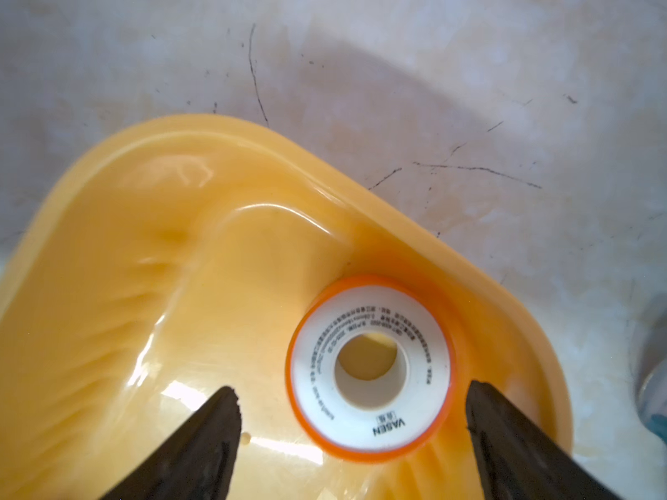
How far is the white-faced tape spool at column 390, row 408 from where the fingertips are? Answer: 31mm
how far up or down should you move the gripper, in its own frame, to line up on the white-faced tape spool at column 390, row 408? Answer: 24mm down
